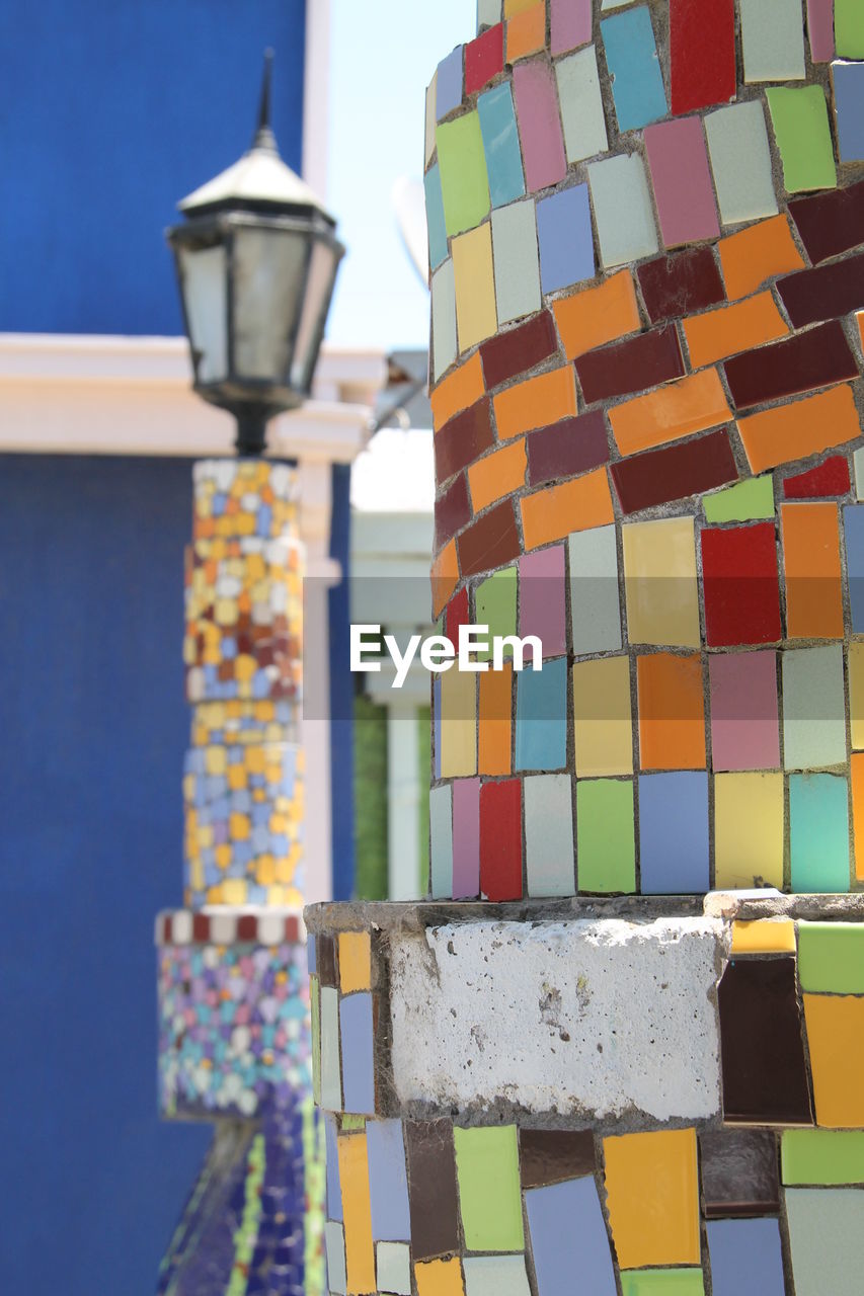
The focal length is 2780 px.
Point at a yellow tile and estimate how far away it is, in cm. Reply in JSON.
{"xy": [652, 1198], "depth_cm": 183.4}
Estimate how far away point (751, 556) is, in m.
1.950
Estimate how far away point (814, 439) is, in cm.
193.7
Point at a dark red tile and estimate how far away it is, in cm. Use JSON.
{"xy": [763, 1045], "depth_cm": 180.0}
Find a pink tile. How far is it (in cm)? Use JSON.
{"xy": [682, 181], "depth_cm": 199.9}
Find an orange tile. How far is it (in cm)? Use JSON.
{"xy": [812, 570], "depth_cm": 193.4}
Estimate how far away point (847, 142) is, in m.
1.965
